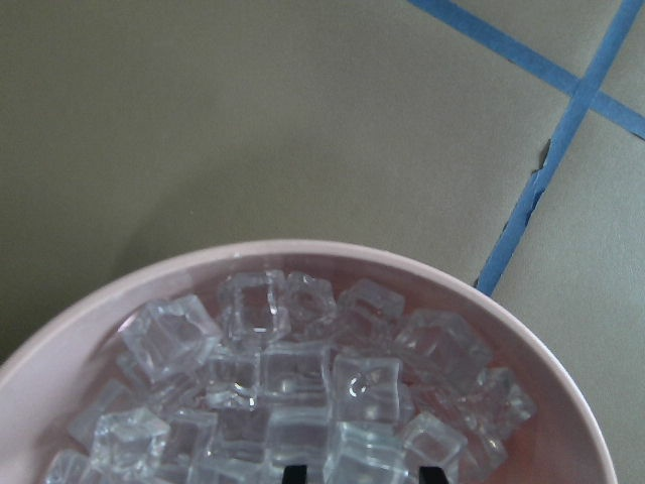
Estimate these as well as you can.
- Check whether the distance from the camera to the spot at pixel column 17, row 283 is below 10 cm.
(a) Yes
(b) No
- b
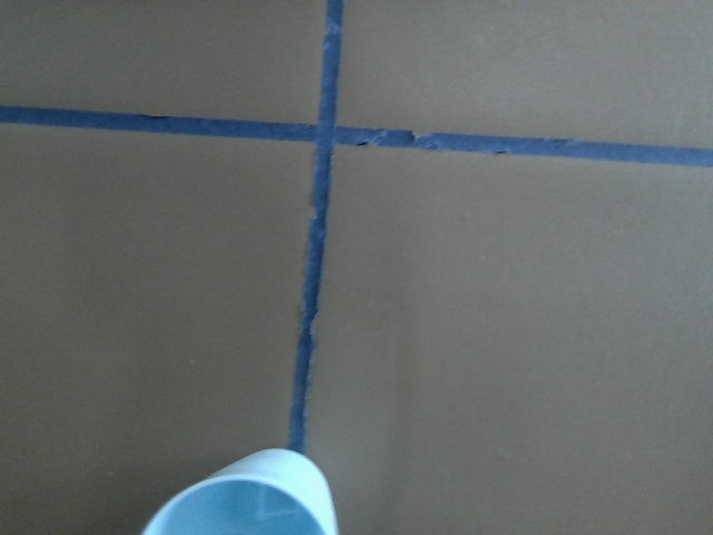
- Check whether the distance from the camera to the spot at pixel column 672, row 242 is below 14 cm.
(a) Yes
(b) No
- b
